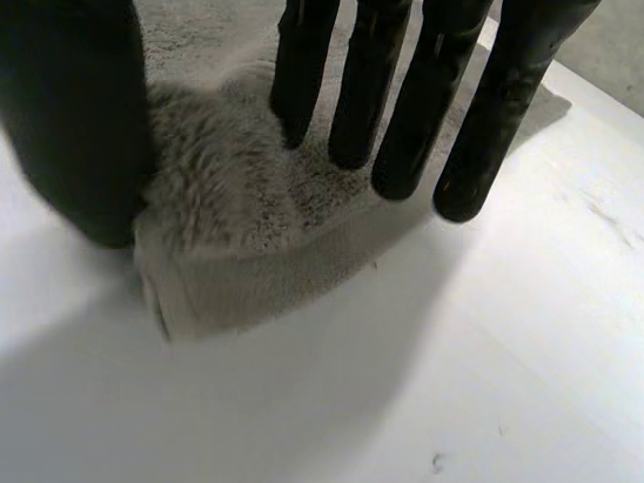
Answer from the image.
Question: Please identify which of the point at (x=451, y=239) and the point at (x=520, y=391) is nearest the camera.
Answer: point at (x=520, y=391)

Question: How far away from the viewer does the point at (x=638, y=9) sit, in meters? Digits only.
Answer: 0.515

Question: Would you say the point at (x=642, y=476) lies more than 0.1 m from where the camera is?
Answer: yes

Question: Give me the range from the camera to the point at (x=511, y=239). Use meters. Digits only.
Answer: 0.199

Question: Could you tell me how far apart the point at (x=451, y=239) and the point at (x=511, y=239) really are, in meters? Digits only.
Answer: 0.035

Question: How far from the camera would you say the point at (x=544, y=268) is, in meters? Digits only.
Answer: 0.196

Question: How far back from the lens is the point at (x=538, y=308), in meters? Digits only.
Answer: 0.178

